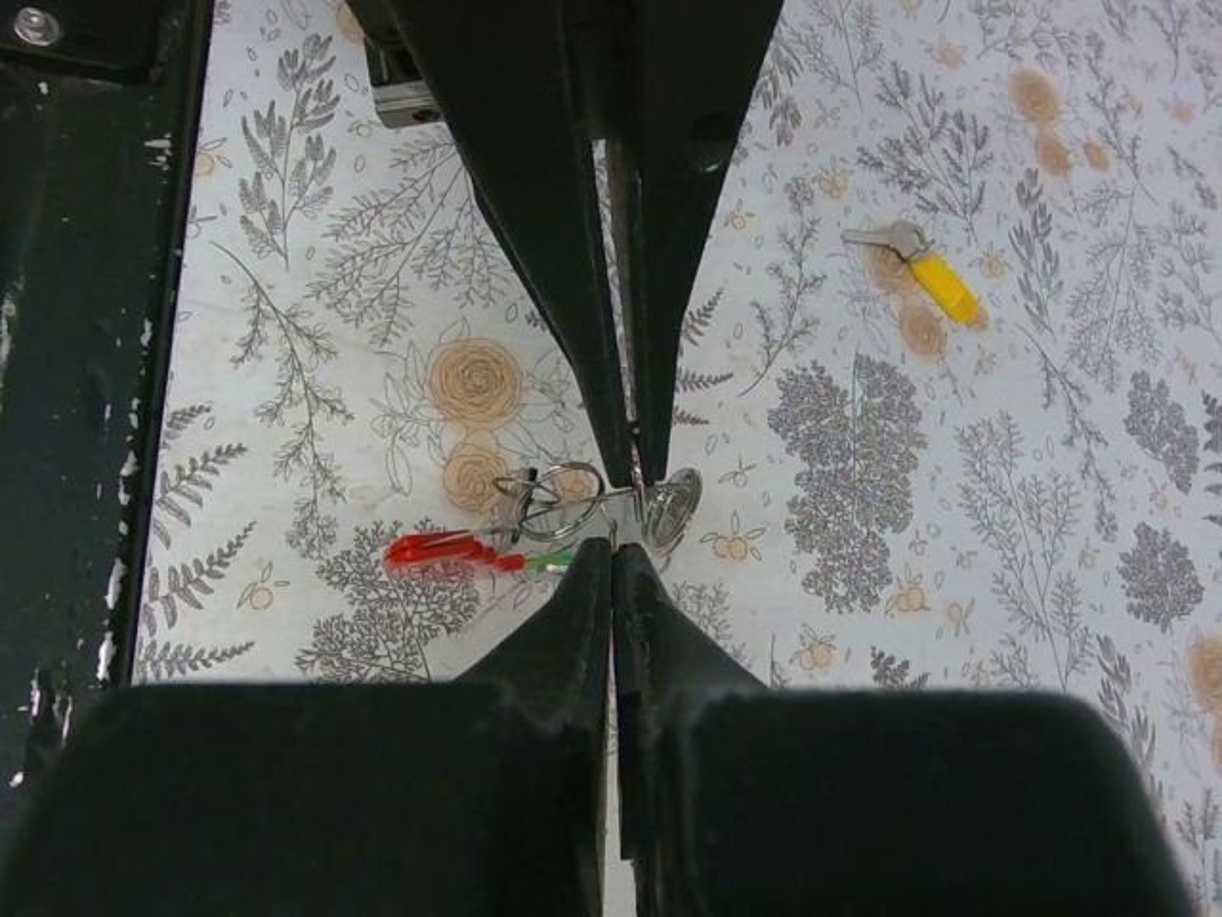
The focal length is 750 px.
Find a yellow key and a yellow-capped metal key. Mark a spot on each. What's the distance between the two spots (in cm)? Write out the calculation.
Yellow key: pixel (940, 281), depth ≈ 39.8 cm
Yellow-capped metal key: pixel (902, 237), depth ≈ 39.9 cm
Gap across the image ≈ 3.1 cm
Depth gap = 39.9 - 39.8 = 0.1 cm
Distance = √(gap across the image² + depth gap²) = √(3.1² + 0.1²) = 3.1 cm
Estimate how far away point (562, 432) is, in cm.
31.7
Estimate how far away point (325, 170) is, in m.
0.309
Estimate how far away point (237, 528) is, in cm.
26.9
